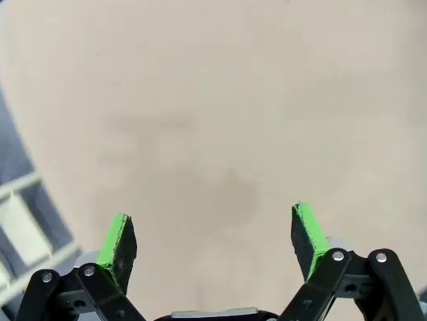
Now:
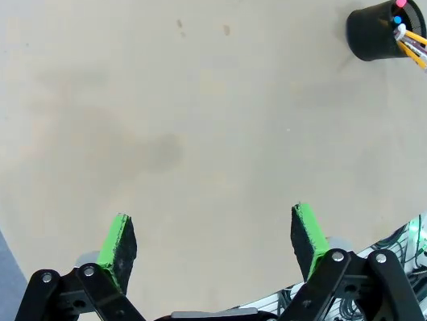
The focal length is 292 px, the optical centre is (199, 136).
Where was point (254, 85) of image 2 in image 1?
[380, 44]
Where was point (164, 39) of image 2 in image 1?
[268, 8]
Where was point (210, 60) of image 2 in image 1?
[326, 22]
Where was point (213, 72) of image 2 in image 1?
[333, 36]
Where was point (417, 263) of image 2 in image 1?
out of view
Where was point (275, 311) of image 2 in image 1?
hidden
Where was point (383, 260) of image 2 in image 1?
on the gripper
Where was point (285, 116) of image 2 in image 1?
[419, 74]
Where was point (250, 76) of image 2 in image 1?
[373, 33]
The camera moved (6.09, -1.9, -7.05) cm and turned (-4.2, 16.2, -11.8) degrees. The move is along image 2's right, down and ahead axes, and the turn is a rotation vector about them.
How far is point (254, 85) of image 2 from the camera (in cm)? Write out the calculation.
In image 1: (380, 44)
Lens distortion: too large to triangulate
Depth by eye ≈ 36.4 cm
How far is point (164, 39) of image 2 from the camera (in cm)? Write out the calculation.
In image 1: (268, 8)
Lens distortion: too large to triangulate
Depth by eye ≈ 33.5 cm
